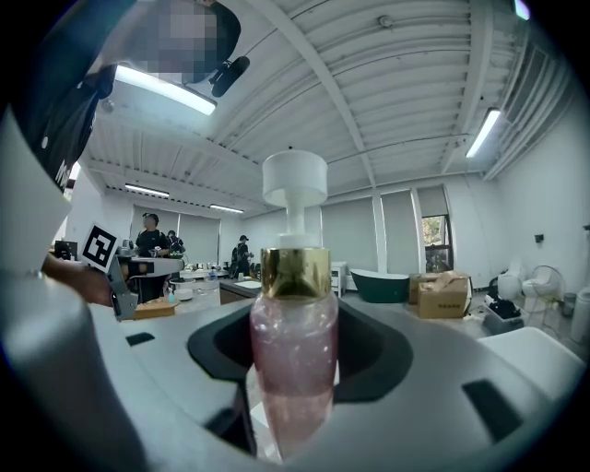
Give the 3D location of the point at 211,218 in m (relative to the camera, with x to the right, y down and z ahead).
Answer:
(-3.653, -0.645, 5.318)

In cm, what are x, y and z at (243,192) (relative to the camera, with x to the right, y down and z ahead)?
(-160.2, -121.4, 387.2)

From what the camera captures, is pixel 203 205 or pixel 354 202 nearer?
pixel 354 202

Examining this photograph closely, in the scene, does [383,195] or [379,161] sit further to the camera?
[383,195]

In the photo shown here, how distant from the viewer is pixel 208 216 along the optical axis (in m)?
5.181

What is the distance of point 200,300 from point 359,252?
160.67 inches

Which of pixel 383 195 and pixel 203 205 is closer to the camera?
pixel 383 195

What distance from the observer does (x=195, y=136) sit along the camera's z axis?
1569mm

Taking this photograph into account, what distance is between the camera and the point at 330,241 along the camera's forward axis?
154.45 inches

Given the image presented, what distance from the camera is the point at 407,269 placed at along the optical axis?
2736 mm

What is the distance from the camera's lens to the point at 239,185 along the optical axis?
3442 mm

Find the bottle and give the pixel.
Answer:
(292, 354)

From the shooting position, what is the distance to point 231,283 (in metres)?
1.583

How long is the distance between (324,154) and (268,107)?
1296mm

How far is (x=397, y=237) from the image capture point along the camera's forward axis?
2926 mm

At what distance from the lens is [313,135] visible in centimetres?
186.4

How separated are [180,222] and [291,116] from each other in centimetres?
531.7

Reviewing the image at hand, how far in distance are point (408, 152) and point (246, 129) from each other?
2.834 m
